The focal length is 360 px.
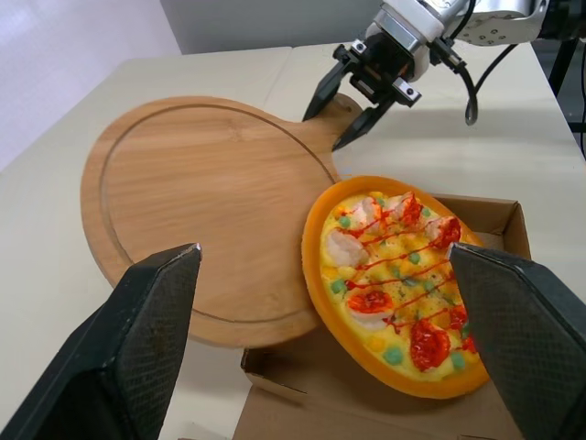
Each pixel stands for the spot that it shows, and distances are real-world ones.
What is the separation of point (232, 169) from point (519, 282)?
0.226 meters

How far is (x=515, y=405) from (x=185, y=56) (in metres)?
0.861

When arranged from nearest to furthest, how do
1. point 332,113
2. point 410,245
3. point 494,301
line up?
point 494,301, point 410,245, point 332,113

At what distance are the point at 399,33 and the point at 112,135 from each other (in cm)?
22.2

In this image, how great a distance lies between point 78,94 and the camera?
712 millimetres

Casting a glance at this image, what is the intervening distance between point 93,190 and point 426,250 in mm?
224

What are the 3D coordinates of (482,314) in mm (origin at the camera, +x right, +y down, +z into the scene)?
(45, 22, 85)

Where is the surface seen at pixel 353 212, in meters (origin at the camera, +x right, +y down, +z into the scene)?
(0.044, -0.006, 0.272)

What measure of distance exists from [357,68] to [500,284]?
280mm

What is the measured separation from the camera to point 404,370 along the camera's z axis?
21.5 cm

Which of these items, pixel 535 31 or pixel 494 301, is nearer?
pixel 494 301

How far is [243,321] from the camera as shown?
0.217 m

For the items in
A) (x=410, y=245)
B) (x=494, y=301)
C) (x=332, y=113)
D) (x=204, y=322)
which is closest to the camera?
(x=494, y=301)

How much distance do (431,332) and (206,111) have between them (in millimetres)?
231

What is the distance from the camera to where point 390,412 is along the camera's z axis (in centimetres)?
23.8

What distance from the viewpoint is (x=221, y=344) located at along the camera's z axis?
20.1 cm

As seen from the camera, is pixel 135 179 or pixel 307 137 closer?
pixel 135 179

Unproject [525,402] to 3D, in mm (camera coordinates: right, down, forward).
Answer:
(45, 36, 70)

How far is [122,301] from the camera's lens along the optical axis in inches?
2.63

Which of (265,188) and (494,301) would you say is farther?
(265,188)

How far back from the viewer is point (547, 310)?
65 mm

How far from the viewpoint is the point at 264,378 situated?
0.242 meters

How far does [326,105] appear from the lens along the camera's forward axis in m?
0.341
